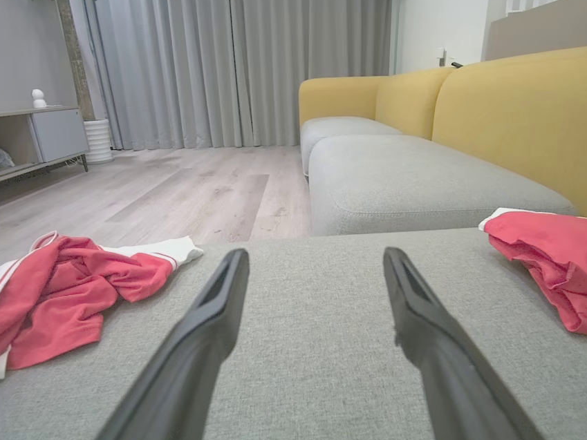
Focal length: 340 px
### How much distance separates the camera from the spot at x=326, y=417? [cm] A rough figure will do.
20 centimeters or so.

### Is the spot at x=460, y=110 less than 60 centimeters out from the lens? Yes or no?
No

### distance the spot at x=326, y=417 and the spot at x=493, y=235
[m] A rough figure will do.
roughly 0.27 meters

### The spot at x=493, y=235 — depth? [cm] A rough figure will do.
The spot at x=493, y=235 sits about 36 centimeters away.

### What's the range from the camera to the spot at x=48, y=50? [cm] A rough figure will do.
I'd say 281 centimeters.

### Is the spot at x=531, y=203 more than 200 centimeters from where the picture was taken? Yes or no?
No

